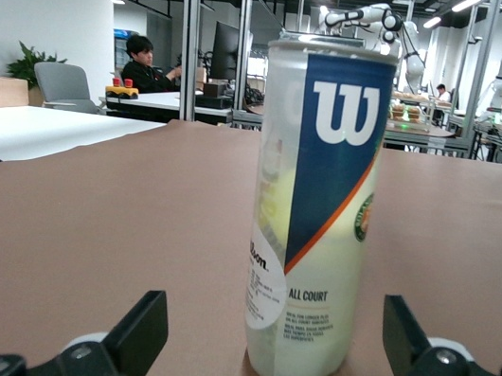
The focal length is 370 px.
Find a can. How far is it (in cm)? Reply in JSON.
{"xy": [314, 209], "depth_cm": 20.0}
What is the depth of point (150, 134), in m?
1.003
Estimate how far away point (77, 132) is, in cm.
95.8
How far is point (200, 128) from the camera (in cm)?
119.8
